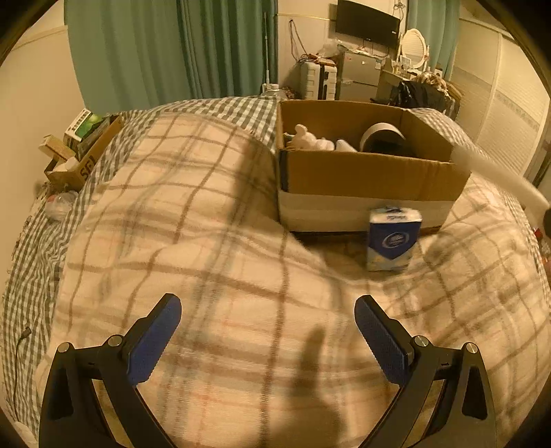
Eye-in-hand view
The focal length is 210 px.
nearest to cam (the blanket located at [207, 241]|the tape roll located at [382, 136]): The blanket
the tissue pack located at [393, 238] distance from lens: 175 millimeters
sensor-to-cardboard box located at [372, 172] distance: 157 millimeters
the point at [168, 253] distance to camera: 146 millimeters
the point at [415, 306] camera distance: 161 millimeters
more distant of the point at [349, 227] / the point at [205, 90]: The point at [205, 90]
